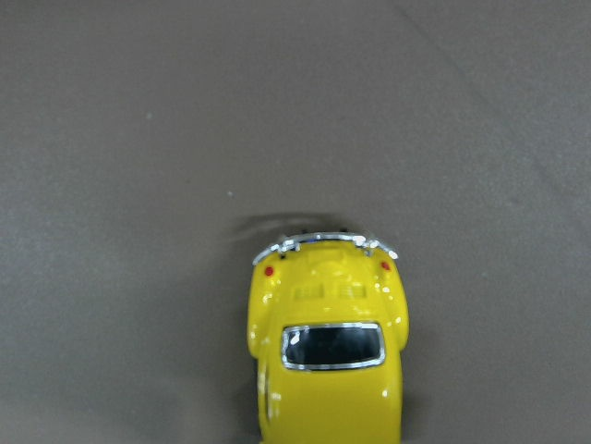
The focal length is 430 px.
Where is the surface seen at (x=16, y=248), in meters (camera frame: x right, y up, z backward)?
(-0.089, -0.009, -0.135)

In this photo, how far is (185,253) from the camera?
0.445ft

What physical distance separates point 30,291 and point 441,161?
0.452 feet

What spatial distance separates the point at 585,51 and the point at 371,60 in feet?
0.20

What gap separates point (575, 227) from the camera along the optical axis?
13.5cm

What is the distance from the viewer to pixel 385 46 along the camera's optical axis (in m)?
0.12

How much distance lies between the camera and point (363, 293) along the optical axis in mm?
116

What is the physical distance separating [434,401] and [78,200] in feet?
0.45

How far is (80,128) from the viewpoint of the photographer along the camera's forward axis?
12.5 centimetres

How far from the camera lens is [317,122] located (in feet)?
0.41

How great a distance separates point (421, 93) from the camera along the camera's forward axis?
0.402 ft

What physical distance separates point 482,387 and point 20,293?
161 millimetres

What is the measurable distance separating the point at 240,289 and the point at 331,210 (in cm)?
3.9

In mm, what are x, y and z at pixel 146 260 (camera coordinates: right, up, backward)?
(-48, -13, -136)

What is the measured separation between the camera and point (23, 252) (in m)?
0.14

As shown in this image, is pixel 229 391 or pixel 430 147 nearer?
pixel 430 147

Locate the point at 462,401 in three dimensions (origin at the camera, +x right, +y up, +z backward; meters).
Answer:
(0.059, -0.065, -0.152)

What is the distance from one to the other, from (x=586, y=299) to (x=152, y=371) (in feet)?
0.49

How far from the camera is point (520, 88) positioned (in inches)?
4.82

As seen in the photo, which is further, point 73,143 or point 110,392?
point 110,392

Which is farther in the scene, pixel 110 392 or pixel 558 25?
pixel 110 392
